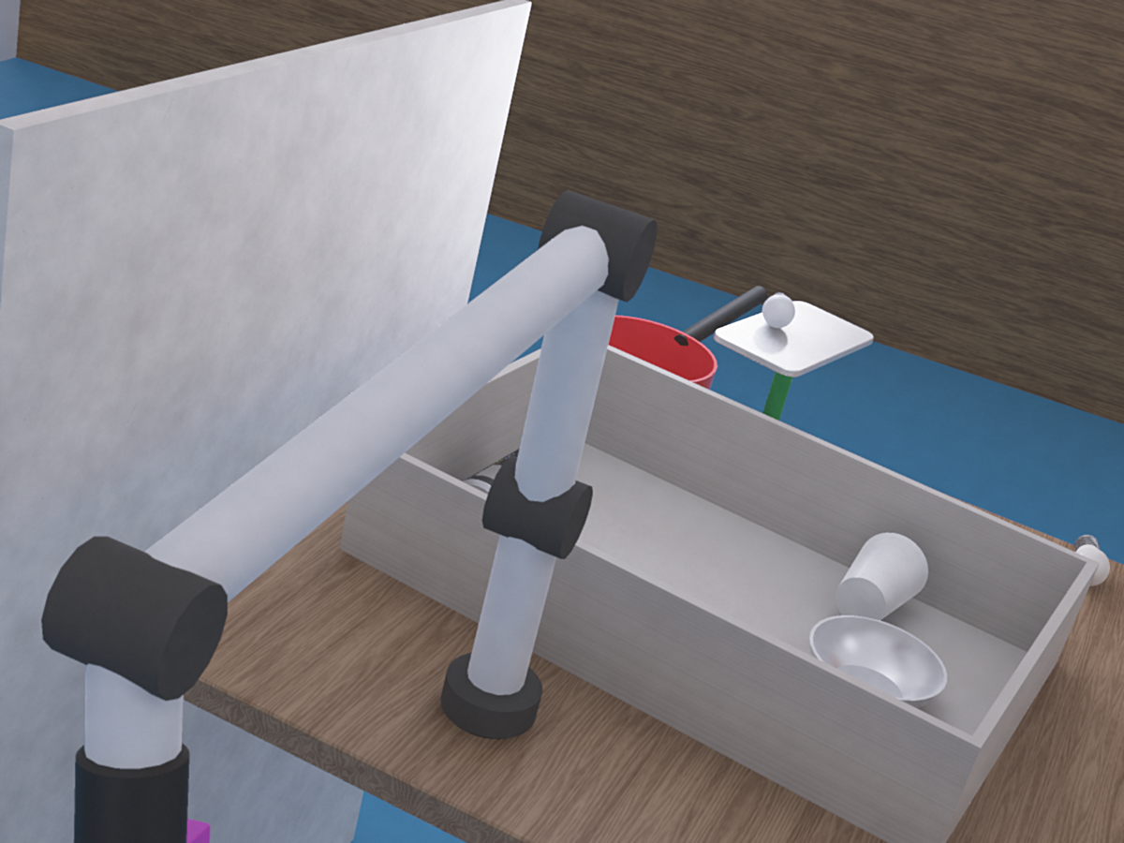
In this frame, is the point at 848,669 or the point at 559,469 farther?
the point at 848,669

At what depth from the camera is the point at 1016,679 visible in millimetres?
1366

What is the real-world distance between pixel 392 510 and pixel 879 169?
3513 millimetres

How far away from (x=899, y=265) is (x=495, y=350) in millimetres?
3955

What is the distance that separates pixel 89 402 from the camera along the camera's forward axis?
56.25 inches

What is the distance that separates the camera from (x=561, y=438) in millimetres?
1224

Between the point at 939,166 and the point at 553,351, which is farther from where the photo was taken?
the point at 939,166

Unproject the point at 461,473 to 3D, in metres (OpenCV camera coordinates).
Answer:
(-0.103, 0.053, 1.681)

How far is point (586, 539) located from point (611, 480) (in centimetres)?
13.6

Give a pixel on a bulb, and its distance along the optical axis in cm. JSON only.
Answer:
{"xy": [778, 311], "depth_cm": 181.2}

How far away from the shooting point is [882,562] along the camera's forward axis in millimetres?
1606

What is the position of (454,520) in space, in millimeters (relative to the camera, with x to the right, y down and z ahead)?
(-95, 88, 1460)

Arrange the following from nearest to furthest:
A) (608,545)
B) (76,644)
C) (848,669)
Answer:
(76,644)
(848,669)
(608,545)

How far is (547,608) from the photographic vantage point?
1437 mm

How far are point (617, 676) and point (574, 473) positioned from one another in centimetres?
24.8

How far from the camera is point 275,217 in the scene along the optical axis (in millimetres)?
1603

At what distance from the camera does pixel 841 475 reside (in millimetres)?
1693

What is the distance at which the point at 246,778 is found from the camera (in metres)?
2.062
